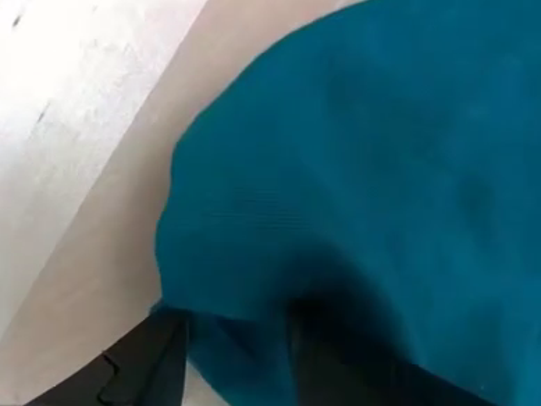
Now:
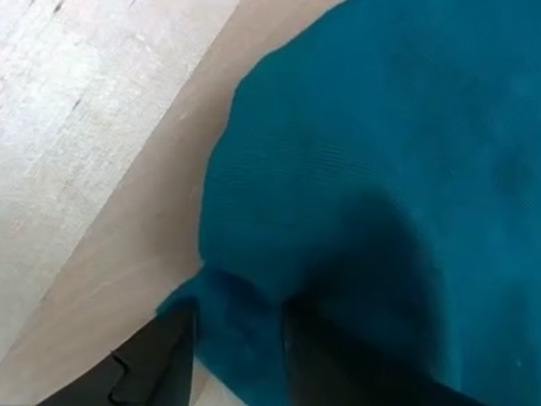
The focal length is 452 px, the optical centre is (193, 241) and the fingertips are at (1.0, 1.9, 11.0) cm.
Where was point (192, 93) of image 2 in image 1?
[161, 97]
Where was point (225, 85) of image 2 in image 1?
[198, 86]
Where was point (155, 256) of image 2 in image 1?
[128, 265]
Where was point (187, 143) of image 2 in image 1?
[157, 149]
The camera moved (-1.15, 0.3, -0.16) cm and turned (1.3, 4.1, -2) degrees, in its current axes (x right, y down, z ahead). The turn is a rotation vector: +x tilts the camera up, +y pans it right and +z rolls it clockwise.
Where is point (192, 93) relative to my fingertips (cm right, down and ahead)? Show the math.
Same point in image 1: (161, 97)
Lens distortion: small
Corrected for the turn = (161, 97) rotated by (-1.3, -4.1, 2) degrees = (134, 106)
Parallax in x = 134 − 192 = -58 px
Pixels from centre = 134 − 193 = -59 px
Depth = (focal length × move right − pixels from centre × move ahead) / parallax = (452 × (-1.15) − (-59) × (-0.16)) / (-58) = (-519.8 − 9.44) / (-58) = -529.24 / (-58) = 9.1 cm
Right of the camera = (x − centre x) × depth / focal length = (192 − 193) × 9.1 / 452 = 0.0 cm
Down from the camera = (y − centre y) × depth / focal length = (93 − 241) × 9.1 / 452 = -3.0 cm
From the fingertips = (right, down, depth) − fingertips = (0.0, -3.0, 9.1) − (1.0, 1.9, 11.0) = (-1.0, -4.9, -1.9) cm
Would closing now pinch that exact spot? no
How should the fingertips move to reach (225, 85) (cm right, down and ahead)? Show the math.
Same point in image 1: (198, 86)
Lens distortion: small
Corrected for the turn = (198, 86) rotated by (-1.3, -4.1, 2) degrees = (171, 97)
Parallax in x = 171 − 225 = -54 px
Pixels from centre = 171 − 193 = -22 px
Depth = (focal length × move right − pixels from centre × move ahead) / parallax = (452 × (-1.15) − (-22) × (-0.16)) / (-54) = (-519.8 − 3.52) / (-54) = -523.32 / (-54) = 9.7 cm
Right of the camera = (x − centre x) × depth / focal length = (225 − 193) × 9.7 / 452 = 0.7 cm
Down from the camera = (y − centre y) × depth / focal length = (85 − 241) × 9.7 / 452 = -3.3 cm
From the fingertips = (right, down, depth) − fingertips = (0.7, -3.3, 9.7) − (1.0, 1.9, 11.0) = (-0.3, -5.2, -1.3) cm
Would closing now pinch that exact spot? no
